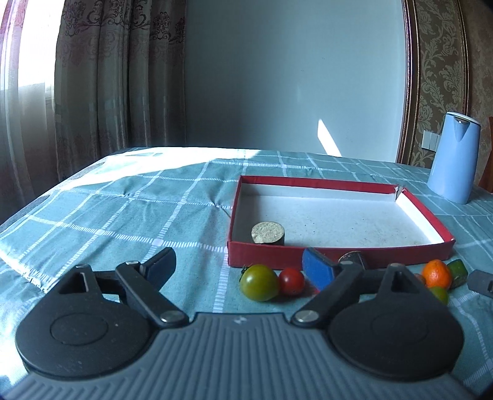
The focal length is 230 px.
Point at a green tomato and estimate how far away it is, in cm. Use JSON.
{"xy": [259, 282], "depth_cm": 18.1}
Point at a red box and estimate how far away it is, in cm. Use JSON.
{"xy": [385, 214], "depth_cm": 33.5}
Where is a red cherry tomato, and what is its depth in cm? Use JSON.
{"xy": [291, 279], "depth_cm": 19.1}
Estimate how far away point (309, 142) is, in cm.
112.6
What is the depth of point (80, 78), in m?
0.638
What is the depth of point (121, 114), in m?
0.833
